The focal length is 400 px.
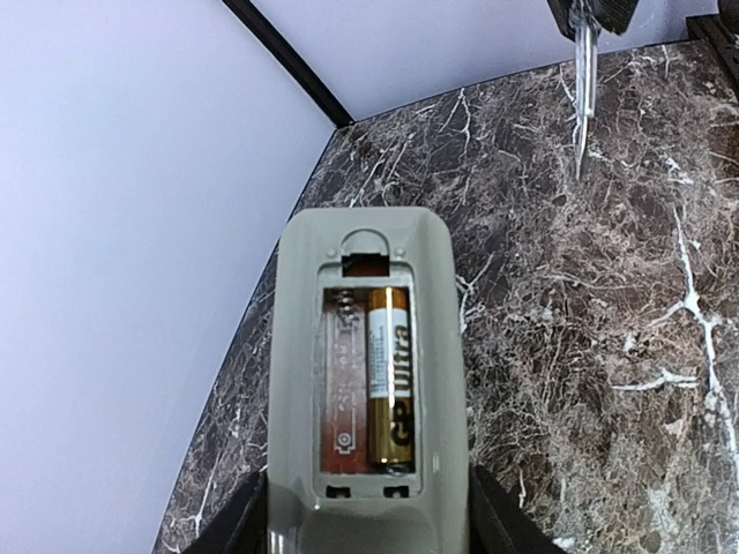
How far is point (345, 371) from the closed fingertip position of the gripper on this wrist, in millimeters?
32

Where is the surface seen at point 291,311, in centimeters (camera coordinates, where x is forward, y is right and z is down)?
(9.8, -1.7, 0.8)

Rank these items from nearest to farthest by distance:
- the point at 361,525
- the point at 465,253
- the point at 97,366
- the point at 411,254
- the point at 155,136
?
1. the point at 361,525
2. the point at 411,254
3. the point at 465,253
4. the point at 97,366
5. the point at 155,136

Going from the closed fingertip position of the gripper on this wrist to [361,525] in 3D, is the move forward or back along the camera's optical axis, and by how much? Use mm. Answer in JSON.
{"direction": "back", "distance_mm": 18}

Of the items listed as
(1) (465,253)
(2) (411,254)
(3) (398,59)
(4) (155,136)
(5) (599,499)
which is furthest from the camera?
(3) (398,59)

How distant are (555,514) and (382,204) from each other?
44.4cm

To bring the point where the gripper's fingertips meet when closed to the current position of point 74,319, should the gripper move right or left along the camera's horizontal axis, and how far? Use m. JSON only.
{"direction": "left", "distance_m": 0.392}

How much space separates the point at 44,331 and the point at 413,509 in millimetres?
543

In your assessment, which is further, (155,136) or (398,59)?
(398,59)

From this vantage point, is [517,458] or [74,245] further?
[74,245]

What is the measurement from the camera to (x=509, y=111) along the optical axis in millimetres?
506

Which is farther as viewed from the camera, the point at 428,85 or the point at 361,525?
the point at 428,85

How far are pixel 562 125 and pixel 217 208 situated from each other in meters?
0.537

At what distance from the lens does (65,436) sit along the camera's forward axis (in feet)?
1.349

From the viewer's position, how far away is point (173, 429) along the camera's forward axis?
539mm

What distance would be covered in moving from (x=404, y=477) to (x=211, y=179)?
2.077 feet

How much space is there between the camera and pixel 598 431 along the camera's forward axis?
24.7cm

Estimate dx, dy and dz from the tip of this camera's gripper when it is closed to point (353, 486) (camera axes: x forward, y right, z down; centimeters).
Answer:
(-1.3, -0.4, -0.8)

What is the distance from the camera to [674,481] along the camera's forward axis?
19.0cm

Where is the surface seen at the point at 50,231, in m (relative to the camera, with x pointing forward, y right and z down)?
(0.418, -0.417, -0.063)

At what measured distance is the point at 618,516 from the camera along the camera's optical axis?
20.3cm

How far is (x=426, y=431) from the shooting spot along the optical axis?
0.276 feet

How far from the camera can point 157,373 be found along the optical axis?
533 mm

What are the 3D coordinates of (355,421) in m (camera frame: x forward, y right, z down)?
(0.088, -0.001, 0.033)

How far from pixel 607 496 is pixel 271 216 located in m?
0.660

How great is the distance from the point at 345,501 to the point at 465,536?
0.029m

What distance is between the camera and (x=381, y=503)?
0.076 m
